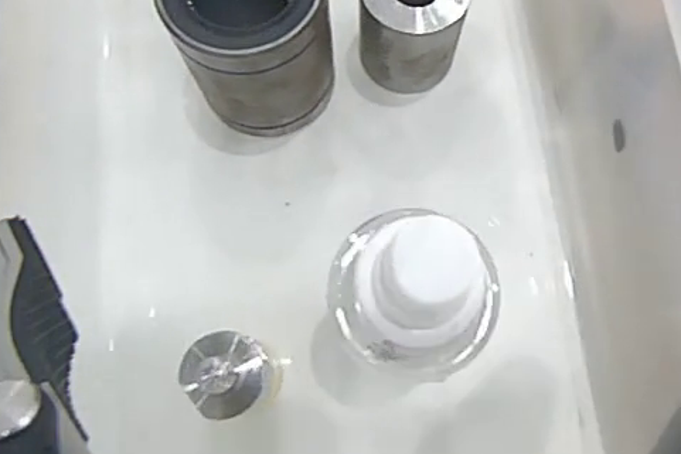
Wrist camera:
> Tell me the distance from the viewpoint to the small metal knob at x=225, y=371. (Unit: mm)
About 191mm.
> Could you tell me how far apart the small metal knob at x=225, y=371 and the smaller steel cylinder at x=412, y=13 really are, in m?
About 0.124m.
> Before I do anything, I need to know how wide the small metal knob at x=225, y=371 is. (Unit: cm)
About 2.4cm.
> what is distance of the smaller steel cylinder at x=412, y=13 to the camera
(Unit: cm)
About 22.0cm.
